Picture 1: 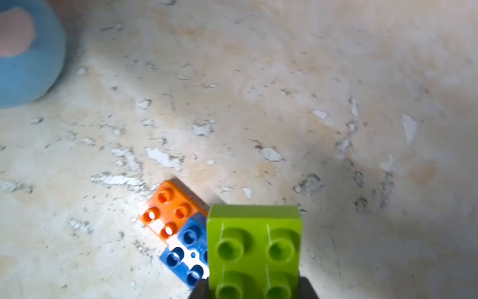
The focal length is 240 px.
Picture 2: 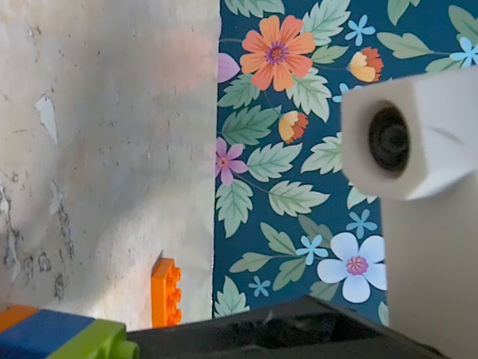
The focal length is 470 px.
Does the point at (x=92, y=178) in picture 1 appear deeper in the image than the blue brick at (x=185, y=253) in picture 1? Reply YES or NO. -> YES
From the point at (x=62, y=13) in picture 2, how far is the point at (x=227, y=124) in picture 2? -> 54.5 centimeters
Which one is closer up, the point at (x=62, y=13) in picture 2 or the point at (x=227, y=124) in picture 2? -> The point at (x=62, y=13) in picture 2
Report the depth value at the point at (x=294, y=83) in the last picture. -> 69.5 centimeters
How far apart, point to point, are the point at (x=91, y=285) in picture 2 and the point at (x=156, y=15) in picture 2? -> 17.6 centimeters
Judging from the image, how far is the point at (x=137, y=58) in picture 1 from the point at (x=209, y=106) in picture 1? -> 6.8 centimeters
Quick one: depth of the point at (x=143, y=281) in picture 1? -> 17.6 centimeters
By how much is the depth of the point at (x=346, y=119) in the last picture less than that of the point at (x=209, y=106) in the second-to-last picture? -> 3.1 centimeters
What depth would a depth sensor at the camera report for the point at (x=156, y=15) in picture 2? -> 30.6 centimeters
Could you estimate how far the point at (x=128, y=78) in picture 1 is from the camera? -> 18.7 centimeters
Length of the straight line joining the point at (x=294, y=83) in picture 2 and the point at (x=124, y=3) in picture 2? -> 47.1 centimeters
